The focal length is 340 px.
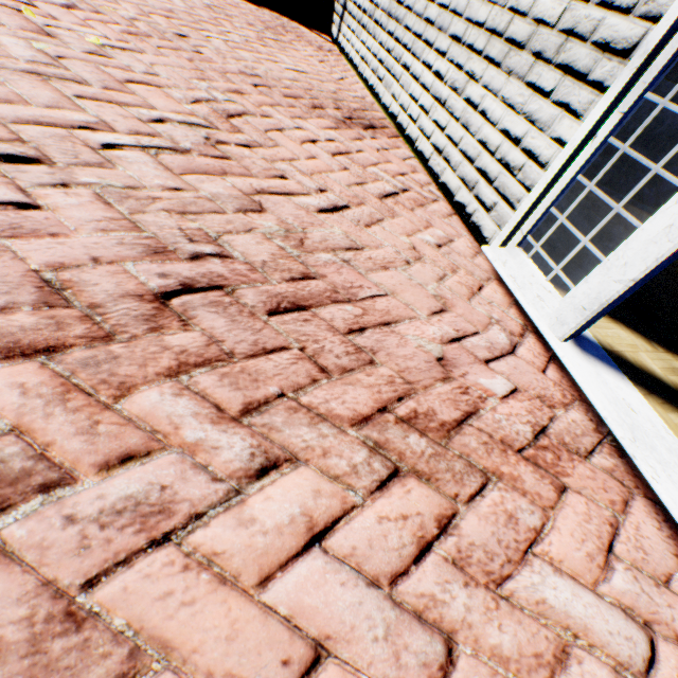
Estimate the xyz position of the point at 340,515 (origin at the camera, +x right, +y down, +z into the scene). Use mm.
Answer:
(4, 472, 907)

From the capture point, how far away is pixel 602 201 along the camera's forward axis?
3.67 meters

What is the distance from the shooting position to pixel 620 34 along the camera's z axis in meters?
1.43

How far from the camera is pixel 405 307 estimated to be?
5.15 feet

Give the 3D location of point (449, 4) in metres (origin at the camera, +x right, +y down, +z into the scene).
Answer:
(0.82, -2.47, 2.51)

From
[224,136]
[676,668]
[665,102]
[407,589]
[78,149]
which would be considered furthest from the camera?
[665,102]

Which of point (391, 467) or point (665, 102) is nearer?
point (391, 467)

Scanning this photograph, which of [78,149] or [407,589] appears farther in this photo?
[78,149]

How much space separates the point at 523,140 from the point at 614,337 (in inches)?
46.4

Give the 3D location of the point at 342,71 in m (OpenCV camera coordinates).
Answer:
(0.04, -3.21, 4.07)

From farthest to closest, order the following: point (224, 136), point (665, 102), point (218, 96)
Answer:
point (665, 102) → point (218, 96) → point (224, 136)

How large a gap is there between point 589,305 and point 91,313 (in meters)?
1.90

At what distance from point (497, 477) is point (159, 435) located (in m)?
1.06

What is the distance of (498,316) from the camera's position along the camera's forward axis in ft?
5.88

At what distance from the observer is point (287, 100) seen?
2.79 m

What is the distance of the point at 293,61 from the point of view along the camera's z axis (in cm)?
358

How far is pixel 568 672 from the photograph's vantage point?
2.80 feet

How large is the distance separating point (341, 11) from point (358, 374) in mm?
5917

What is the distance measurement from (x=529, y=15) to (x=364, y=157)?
118 centimetres

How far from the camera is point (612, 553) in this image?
3.66 feet

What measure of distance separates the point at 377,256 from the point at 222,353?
995 millimetres

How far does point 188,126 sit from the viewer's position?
195 cm

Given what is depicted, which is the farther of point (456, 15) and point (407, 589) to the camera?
point (456, 15)
